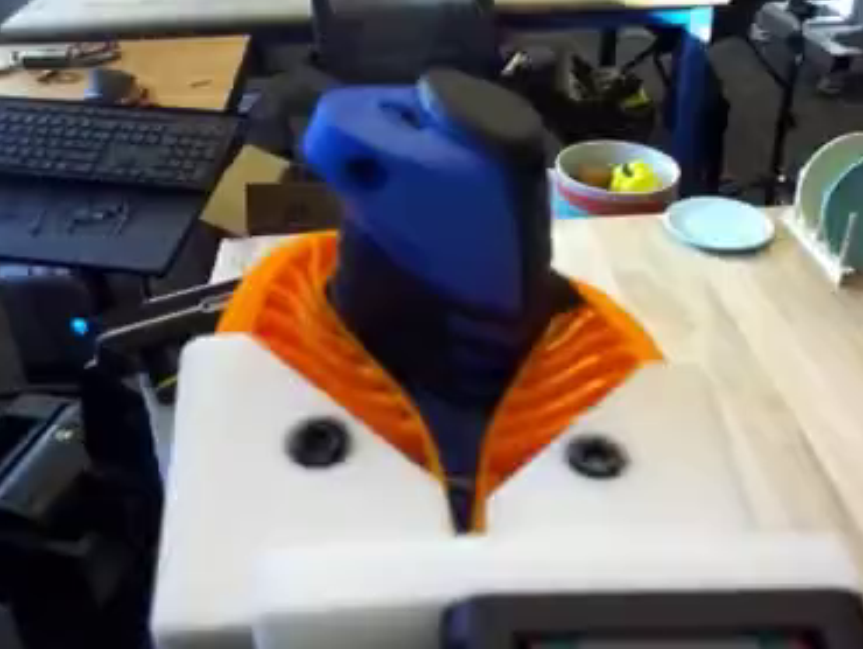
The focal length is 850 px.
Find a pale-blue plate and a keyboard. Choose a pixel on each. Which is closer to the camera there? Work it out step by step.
Pale-blue plate: pixel (719, 225), depth ≈ 93.1 cm
Keyboard: pixel (68, 141), depth ≈ 105.8 cm
Depths: 93.1 < 105.8
Closer: pale-blue plate
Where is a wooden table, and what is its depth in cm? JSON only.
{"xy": [859, 395], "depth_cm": 69.0}
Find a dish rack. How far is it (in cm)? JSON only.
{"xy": [859, 206], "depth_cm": 81.4}
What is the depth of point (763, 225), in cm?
92.4
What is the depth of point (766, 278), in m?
0.843
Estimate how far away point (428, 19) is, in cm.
224.8
